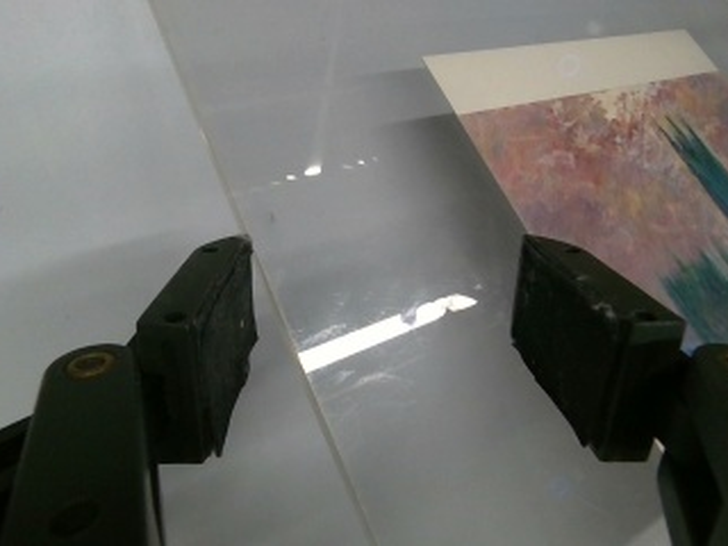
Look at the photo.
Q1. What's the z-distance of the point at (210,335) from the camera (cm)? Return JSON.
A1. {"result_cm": 7.3}

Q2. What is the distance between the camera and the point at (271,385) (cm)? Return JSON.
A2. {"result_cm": 12.5}

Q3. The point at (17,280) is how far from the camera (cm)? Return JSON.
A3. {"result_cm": 10.9}

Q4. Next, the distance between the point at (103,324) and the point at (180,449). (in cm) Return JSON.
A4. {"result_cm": 5.7}

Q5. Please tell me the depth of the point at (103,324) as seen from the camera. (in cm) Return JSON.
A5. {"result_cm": 11.4}

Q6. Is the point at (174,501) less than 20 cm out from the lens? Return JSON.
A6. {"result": true}

